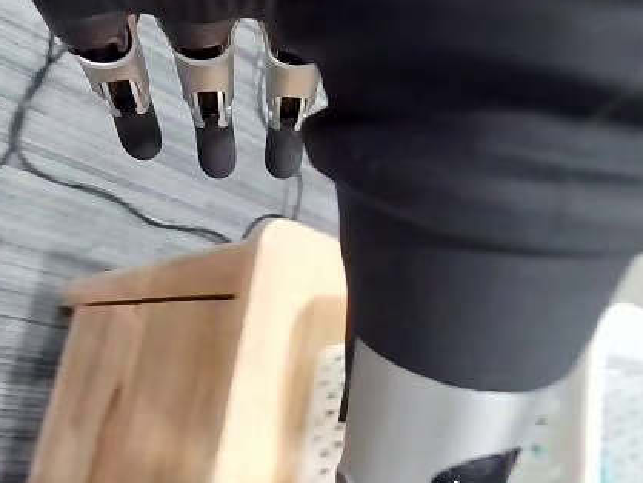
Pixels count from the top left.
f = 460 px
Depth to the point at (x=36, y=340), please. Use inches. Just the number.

20.2

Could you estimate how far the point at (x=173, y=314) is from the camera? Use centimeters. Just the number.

29.7

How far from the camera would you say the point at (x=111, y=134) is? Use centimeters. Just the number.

58.9

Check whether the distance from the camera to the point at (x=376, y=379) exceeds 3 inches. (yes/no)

No.

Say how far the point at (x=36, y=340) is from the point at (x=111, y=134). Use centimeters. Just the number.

26.7

